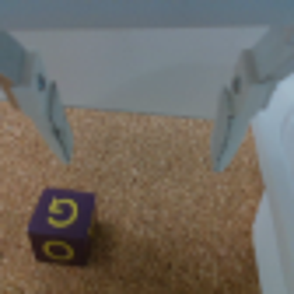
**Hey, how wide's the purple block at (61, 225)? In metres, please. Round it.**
roughly 0.03 m

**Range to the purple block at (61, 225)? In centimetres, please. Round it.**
About 22 cm.

